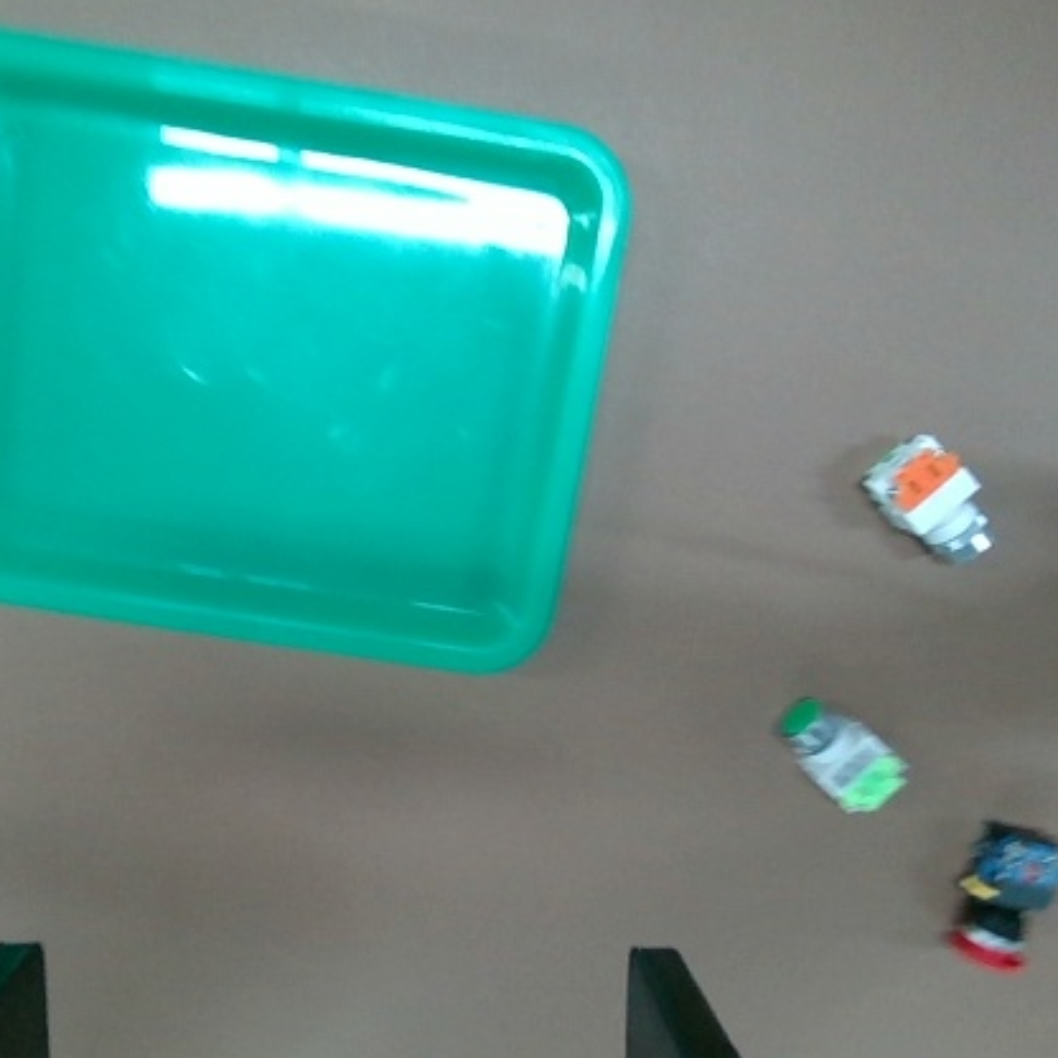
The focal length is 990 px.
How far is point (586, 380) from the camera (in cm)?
47.2
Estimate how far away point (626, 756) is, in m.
0.546
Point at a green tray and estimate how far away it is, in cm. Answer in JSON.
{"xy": [242, 357], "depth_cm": 49.5}
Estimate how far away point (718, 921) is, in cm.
57.0
